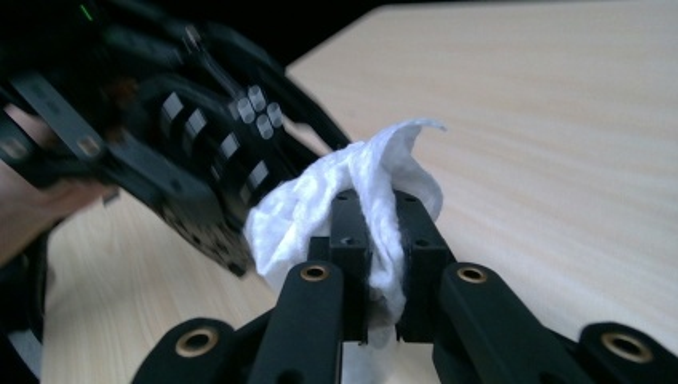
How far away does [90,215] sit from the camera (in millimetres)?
429

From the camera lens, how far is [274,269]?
0.327 ft

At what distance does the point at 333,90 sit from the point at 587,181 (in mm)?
300

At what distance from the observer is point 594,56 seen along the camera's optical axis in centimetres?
29.3

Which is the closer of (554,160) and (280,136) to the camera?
(280,136)

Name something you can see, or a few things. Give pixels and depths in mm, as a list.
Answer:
- wipe (368, 170): 99 mm

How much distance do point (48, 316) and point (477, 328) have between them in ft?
1.28

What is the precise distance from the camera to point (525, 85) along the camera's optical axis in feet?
0.98

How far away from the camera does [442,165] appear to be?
265 millimetres

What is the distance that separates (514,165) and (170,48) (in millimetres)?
218

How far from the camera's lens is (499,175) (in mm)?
237

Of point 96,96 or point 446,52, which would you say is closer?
point 96,96

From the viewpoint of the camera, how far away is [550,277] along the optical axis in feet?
0.58

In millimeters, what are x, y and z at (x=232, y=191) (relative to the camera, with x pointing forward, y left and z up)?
(128, 39, 0)

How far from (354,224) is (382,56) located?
41.8 cm

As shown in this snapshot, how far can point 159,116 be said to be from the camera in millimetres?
120

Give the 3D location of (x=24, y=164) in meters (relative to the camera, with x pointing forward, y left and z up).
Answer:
(0.117, 0.106, 0.009)

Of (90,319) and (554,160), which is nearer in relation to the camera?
(554,160)
